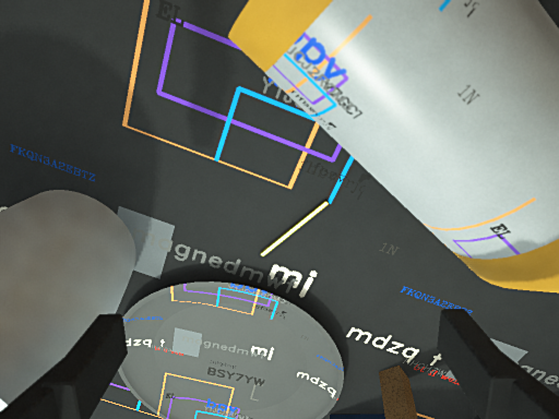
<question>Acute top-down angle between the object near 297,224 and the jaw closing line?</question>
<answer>45 degrees</answer>
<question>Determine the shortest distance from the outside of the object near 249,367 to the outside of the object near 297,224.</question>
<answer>1.8cm</answer>
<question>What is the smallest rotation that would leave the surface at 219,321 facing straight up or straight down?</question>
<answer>0 degrees</answer>
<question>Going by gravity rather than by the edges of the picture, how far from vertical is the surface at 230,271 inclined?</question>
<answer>90 degrees</answer>
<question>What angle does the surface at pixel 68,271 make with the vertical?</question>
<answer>4 degrees</answer>
